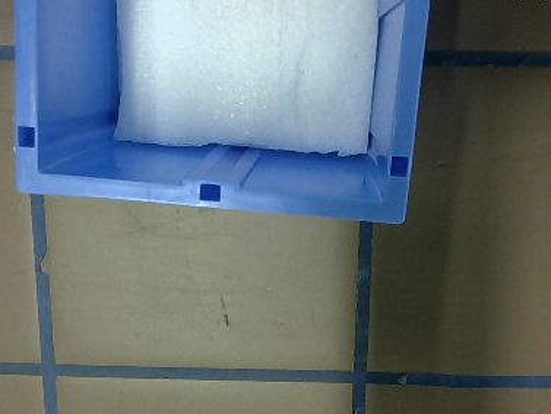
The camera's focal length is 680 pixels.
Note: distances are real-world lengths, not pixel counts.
Straight-line distance, point (238, 138) to point (145, 195): ten centimetres.
Measured from the camera, point (259, 242) is fifty centimetres away.
The image puts point (63, 6) at a depth of thirty-seven centimetres.
In the real scene, point (259, 242) and point (320, 34) are separated by fifteen centimetres, point to point.
Along the depth axis, point (516, 120) lies beyond point (145, 195) by ten centimetres.
Point (407, 130) has a depth from the camera of thirty-five centimetres.
